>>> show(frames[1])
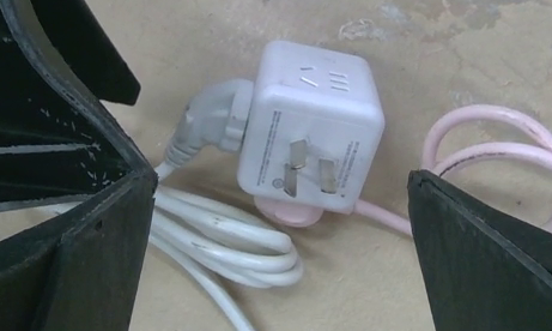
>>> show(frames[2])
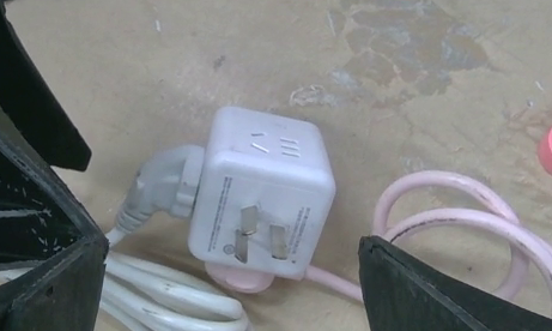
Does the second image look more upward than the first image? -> yes
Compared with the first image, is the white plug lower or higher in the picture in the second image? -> lower
